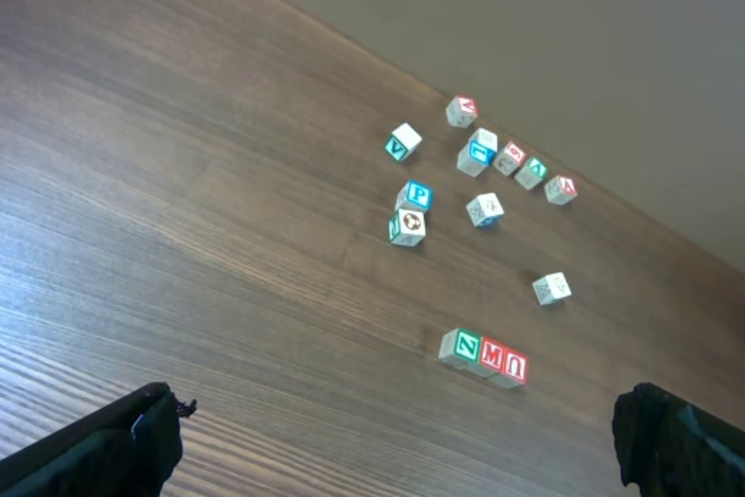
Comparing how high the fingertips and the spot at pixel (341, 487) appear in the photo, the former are higher.
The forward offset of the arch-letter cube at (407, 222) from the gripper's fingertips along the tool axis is 39.5 centimetres.
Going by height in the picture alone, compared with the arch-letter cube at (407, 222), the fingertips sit lower.
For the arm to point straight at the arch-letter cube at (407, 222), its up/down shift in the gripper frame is 13.1 centimetres down.
